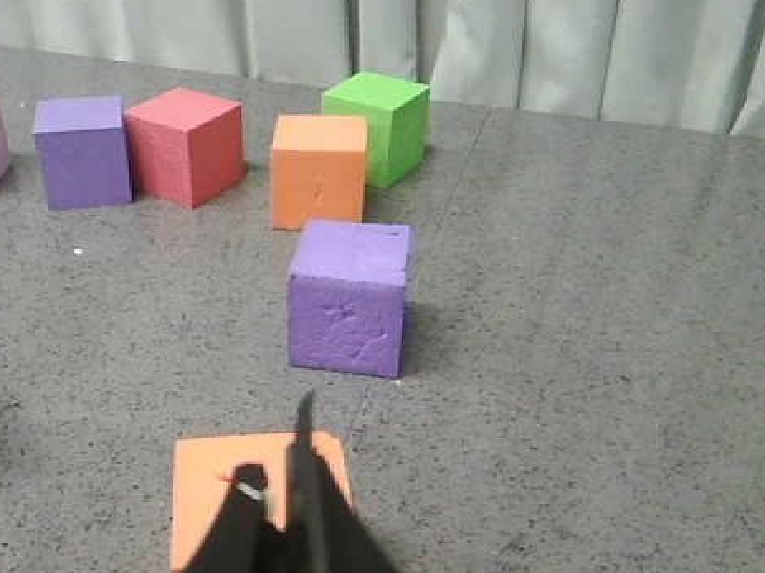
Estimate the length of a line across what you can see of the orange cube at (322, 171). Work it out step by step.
Physical span ≈ 6.1 cm
Edges: (271, 171), (365, 171)
Span in the image = 365 - 271 = 94 px
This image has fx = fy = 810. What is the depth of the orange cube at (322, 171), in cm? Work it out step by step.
Depth = focal length * physical span / span in the image = 810 * 6.1 / 94 = 52.6 cm
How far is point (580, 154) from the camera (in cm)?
65.2
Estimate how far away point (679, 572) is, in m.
0.33
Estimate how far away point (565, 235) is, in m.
0.55
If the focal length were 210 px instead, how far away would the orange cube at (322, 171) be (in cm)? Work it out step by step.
Depth = focal length * physical span / span in the image = 210 * 6.1 / 94 = 13.6 cm
